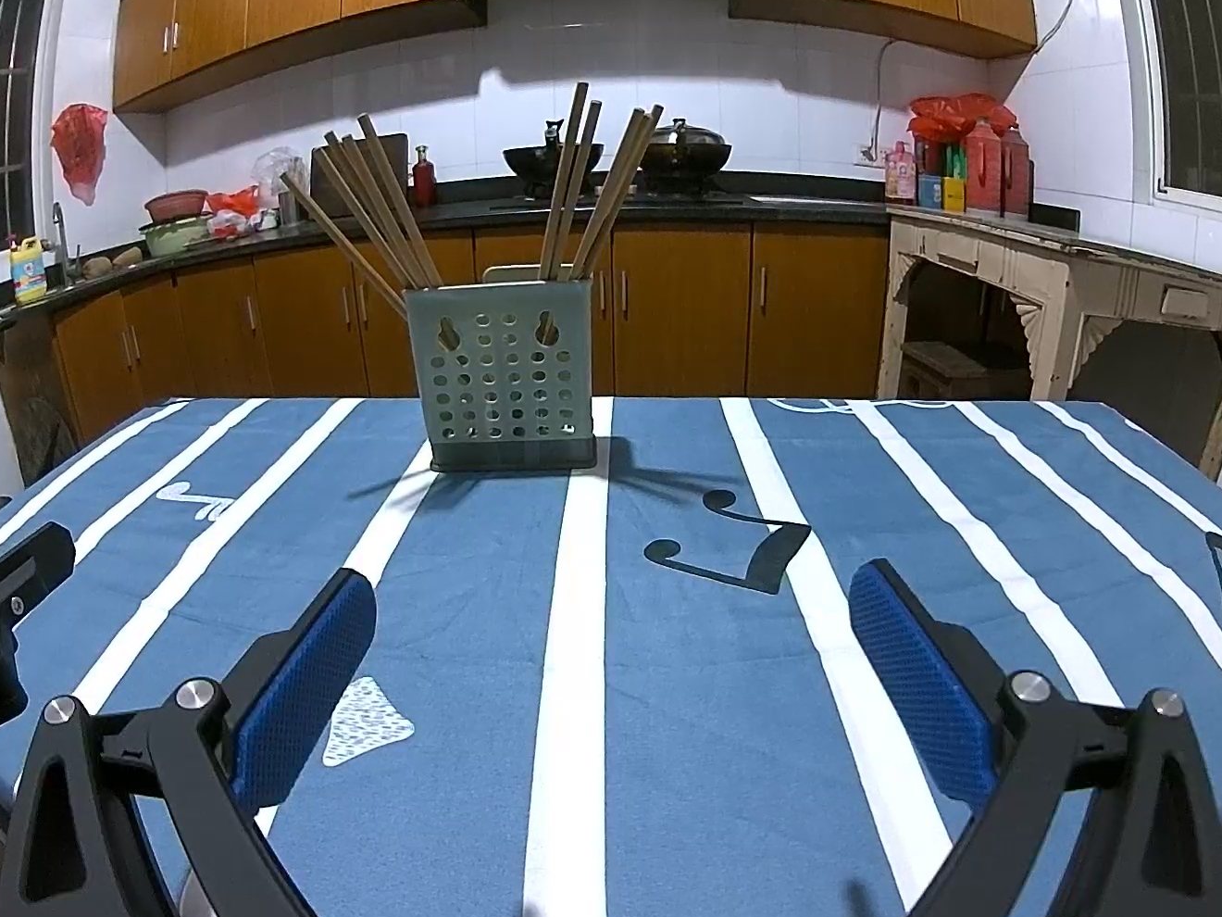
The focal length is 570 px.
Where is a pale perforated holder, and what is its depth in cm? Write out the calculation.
Pixel: (499, 349)
Opposite edges: (415, 372), (590, 366)
Size in pixels = √((590 − 415)² + (372 − 366)²) = 175 px
Actual size ≈ 12.9 cm
Distance from the camera = focal length × actual size ÷ size in pixels = 570 × 12.9 ÷ 175 = 42.0 cm
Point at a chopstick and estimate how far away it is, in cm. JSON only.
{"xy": [550, 265], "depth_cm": 37.3}
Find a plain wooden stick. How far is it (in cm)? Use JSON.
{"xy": [391, 186], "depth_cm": 32.8}
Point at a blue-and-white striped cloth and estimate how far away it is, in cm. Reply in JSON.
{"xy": [592, 767], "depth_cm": 19.7}
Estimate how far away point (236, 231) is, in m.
1.88
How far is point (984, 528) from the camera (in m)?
0.34
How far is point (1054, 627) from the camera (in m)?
0.23
